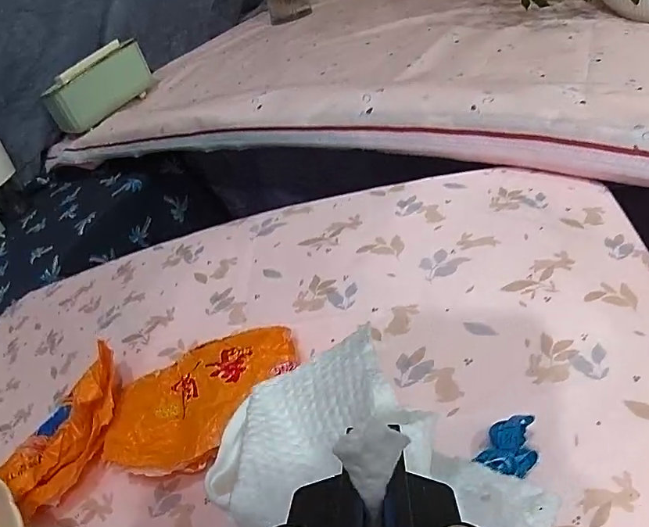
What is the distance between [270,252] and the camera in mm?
384

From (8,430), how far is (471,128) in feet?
1.570

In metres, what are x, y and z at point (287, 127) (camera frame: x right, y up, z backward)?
(-0.040, 0.143, -0.495)

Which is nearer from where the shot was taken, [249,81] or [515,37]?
[515,37]

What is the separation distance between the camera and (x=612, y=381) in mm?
210

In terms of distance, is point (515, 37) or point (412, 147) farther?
point (515, 37)

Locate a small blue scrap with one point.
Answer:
(507,443)

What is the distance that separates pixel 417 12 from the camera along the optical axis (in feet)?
2.455

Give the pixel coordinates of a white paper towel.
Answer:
(310, 433)

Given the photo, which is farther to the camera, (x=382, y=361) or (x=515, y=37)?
(x=515, y=37)

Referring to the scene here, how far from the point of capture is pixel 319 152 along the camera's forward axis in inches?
19.56

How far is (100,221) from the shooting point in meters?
0.655

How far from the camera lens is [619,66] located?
0.416 meters

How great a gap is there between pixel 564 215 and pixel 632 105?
13.9 centimetres

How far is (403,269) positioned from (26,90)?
88.5cm

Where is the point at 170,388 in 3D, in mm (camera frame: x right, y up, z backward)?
(-98, -76, -288)

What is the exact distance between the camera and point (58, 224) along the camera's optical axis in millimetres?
708

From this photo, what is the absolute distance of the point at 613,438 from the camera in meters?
0.188

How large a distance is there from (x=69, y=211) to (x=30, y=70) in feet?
1.155
